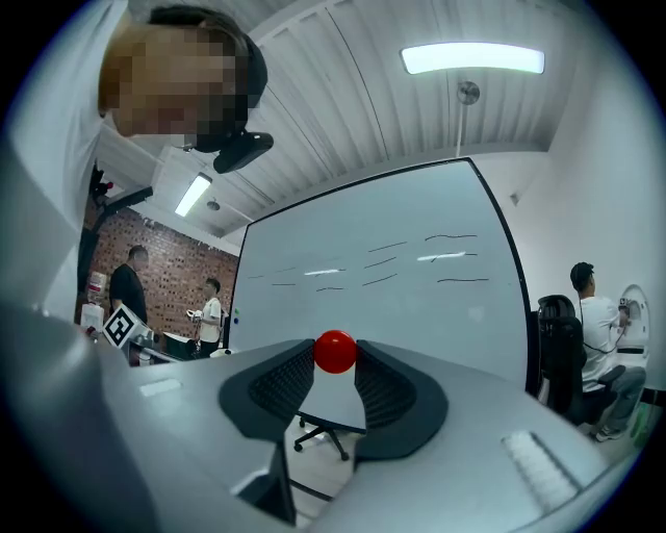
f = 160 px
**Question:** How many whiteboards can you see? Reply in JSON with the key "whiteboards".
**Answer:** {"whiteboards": 1}

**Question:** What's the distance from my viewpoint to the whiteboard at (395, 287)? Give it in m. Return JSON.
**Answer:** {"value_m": 0.446}

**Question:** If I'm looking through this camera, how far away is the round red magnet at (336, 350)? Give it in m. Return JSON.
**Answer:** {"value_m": 0.099}

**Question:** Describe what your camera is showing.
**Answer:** A gripper holds a round red object in front of a large board with short dark lines drawn on it, in a room with several people and a brick wall.

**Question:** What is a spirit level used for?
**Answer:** It is used to check whether a surface is perfectly horizontal or vertical.

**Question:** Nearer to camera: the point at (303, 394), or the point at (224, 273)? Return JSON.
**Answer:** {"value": "point at (303, 394)"}

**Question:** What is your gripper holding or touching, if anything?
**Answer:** A round red object

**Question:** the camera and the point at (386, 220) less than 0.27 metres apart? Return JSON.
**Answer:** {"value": false}

